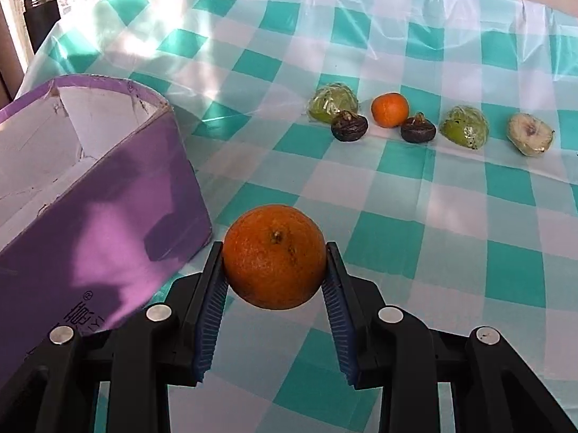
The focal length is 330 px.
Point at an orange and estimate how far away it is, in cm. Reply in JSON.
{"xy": [273, 254], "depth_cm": 9.8}
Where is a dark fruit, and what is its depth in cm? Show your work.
Pixel: (346, 127)
Edges: (332, 121), (365, 133)
Size in the image = sqrt((365 - 332)**2 + (133 - 121)**2) = 35 px
True size ~ 3.8 cm
Distance from the camera = focal length * true size / size in the image = 330 * 3.8 / 35 = 35.8 cm
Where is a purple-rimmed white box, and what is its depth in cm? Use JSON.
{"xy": [72, 196], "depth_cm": 14.1}
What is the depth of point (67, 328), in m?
0.065
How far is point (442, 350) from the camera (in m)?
0.067
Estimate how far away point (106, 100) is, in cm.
28.3
